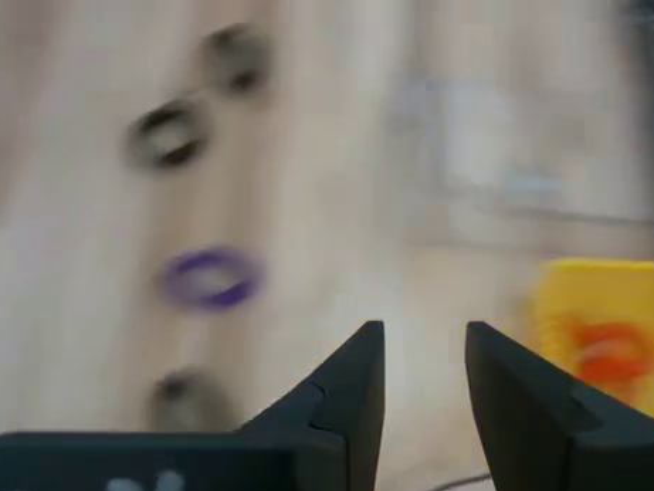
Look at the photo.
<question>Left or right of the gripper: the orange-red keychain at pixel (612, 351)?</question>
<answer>Right.</answer>
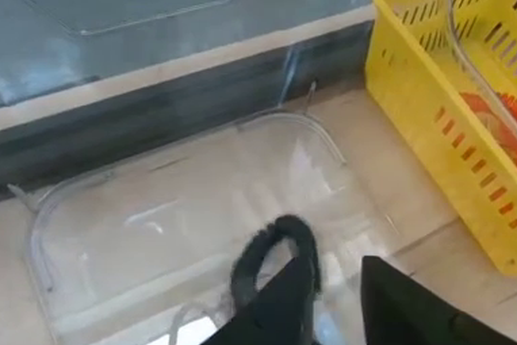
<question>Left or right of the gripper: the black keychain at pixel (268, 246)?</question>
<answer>Left.</answer>
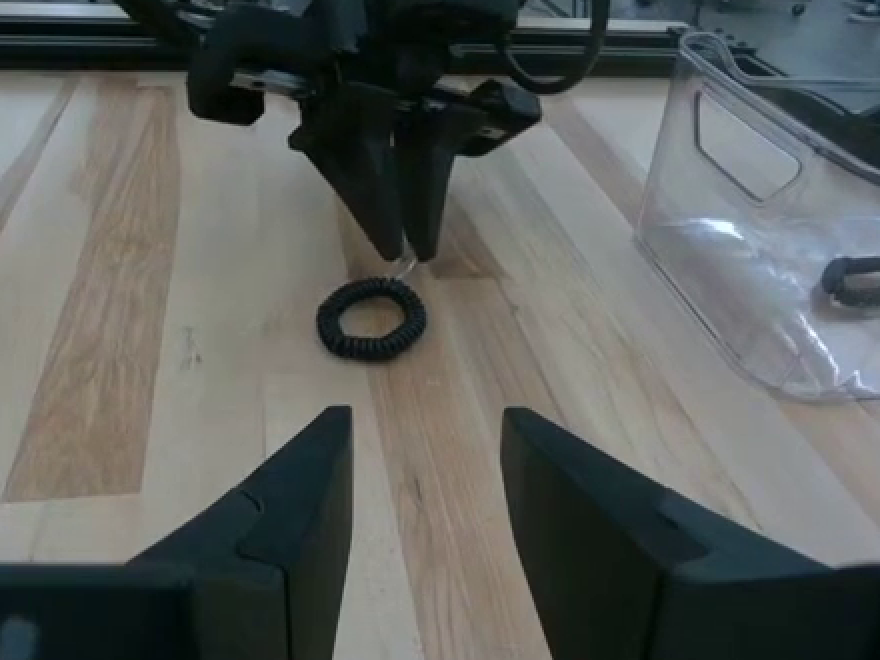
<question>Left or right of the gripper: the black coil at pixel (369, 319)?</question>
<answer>Left.</answer>
